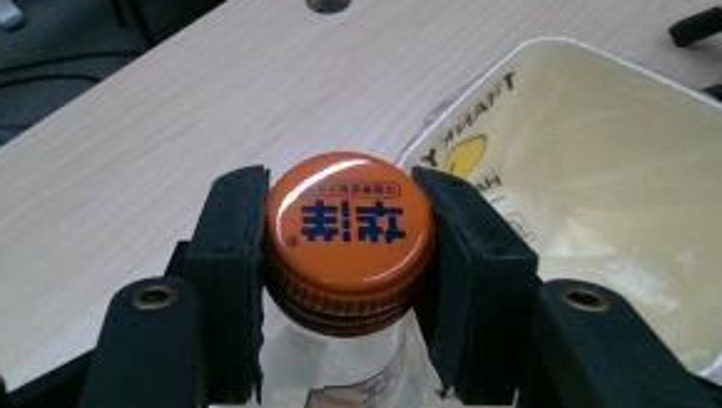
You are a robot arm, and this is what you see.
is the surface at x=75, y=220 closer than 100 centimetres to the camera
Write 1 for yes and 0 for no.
1
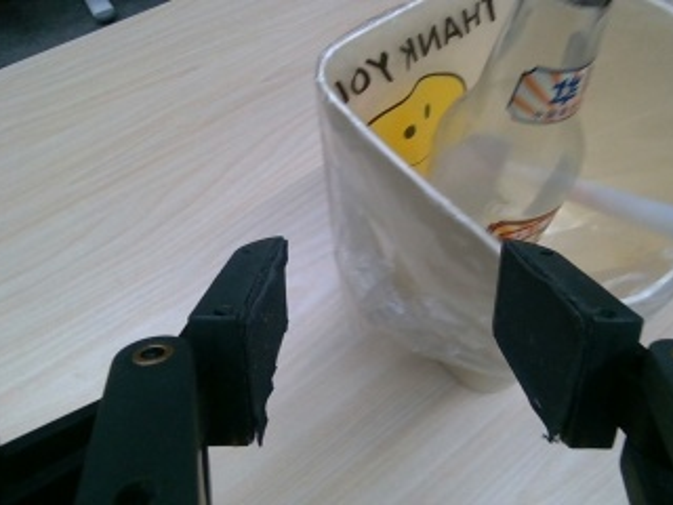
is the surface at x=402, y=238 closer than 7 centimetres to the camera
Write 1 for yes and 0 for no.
0
